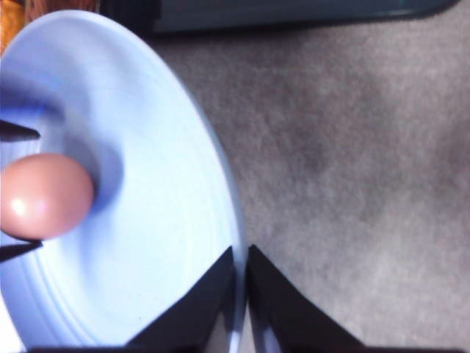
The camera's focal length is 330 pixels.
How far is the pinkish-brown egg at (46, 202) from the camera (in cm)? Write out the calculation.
Actual span ≈ 4.3 cm
Opposite edges: (46, 153), (46, 238)
Span in pixels = 238 − 153 = 85 px
Distance = focal length × actual span ÷ span in pixels = 330 × 4.3 ÷ 85 = 16.7 cm
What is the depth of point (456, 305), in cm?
14.8
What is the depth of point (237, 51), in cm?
21.4
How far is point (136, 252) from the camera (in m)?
0.17
